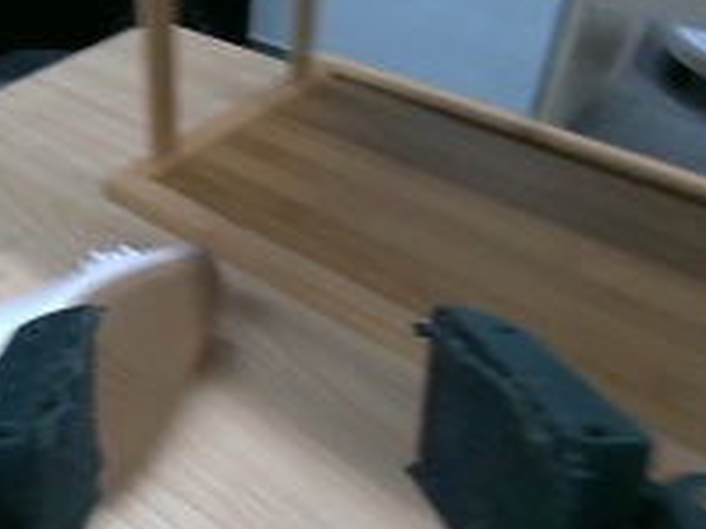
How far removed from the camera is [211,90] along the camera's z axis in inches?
21.44

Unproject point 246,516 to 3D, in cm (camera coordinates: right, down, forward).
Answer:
(-4.0, 9.4, 28.2)

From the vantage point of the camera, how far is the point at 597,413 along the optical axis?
0.263 feet

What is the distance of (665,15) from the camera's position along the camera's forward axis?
1.403 metres

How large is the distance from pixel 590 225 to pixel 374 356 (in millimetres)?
159

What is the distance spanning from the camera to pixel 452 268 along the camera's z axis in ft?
1.331

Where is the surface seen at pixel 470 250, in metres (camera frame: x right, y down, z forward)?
(0.058, -0.007, 0.418)

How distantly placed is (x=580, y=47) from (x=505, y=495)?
1666mm

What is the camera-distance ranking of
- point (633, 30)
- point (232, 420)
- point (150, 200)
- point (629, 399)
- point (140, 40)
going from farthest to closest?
point (633, 30) > point (140, 40) > point (150, 200) > point (629, 399) > point (232, 420)

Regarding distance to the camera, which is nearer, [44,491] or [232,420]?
[44,491]

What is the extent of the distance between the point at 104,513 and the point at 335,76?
37.4 cm

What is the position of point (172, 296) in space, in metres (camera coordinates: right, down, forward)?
(-0.077, 0.013, 0.320)

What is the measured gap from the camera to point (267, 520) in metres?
0.282

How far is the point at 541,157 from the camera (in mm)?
498

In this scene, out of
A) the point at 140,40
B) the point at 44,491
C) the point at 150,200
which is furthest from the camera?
the point at 140,40

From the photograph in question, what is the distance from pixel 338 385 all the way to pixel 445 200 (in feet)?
0.502

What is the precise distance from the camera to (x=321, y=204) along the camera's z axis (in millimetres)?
439

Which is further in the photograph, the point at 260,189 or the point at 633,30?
the point at 633,30

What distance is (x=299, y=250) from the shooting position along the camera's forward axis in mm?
402

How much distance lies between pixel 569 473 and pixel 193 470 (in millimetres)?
242

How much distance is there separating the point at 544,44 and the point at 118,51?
117.3 centimetres

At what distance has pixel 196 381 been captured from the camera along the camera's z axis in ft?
1.087

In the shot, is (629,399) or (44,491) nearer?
(44,491)
